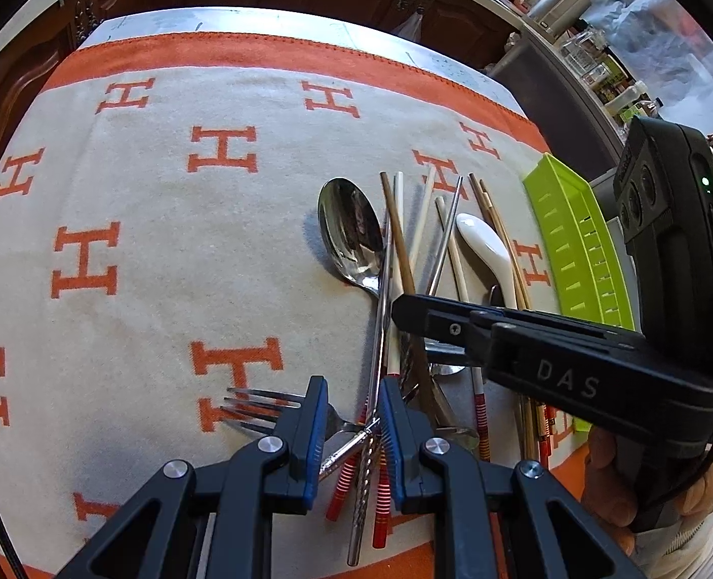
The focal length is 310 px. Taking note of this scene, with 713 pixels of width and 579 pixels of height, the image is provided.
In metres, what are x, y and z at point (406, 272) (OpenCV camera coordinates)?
(0.030, -0.010, 0.189)

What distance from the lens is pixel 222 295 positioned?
0.155 meters

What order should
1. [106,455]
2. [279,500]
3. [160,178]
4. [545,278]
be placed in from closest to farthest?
[279,500]
[106,455]
[160,178]
[545,278]

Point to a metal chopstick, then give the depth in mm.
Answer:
(381, 319), 176 mm

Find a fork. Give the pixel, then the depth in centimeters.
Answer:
(338, 423), 14.1 centimeters

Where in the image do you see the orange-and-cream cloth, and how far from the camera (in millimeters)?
[148, 278], 140 millimeters

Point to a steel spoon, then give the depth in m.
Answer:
(350,233), 0.176 m

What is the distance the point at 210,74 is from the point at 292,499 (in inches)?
11.70

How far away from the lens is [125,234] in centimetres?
14.1

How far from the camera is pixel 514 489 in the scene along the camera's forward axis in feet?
0.199

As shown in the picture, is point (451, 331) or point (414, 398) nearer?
point (451, 331)

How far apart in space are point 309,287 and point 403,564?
18.7 cm

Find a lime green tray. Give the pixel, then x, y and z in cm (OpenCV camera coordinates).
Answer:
[578, 248], at (21.9, -4.4, 24.9)

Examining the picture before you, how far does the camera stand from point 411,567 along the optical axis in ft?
0.453

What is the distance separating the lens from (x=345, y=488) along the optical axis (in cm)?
13.0

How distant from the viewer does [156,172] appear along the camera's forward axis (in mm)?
159

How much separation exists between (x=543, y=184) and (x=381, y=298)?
254 millimetres

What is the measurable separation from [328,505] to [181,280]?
0.144m

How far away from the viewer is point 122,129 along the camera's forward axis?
15.6 cm

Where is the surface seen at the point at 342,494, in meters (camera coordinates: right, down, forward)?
(-0.007, 0.100, 0.129)

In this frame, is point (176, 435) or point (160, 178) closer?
point (176, 435)

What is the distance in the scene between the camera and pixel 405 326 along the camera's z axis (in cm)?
15.4
